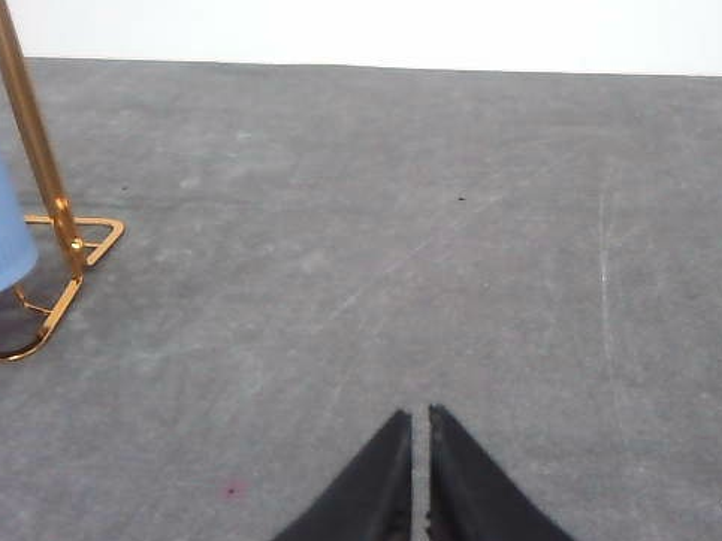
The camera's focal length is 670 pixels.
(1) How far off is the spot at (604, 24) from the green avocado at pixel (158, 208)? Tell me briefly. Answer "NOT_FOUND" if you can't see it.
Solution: NOT_FOUND
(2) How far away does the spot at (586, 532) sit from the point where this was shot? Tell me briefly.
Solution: The spot at (586, 532) sits about 23.6 centimetres away.
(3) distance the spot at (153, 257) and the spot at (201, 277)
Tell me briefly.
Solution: Approximately 3.8 centimetres.
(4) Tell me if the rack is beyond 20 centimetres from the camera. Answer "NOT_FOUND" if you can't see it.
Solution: Yes.
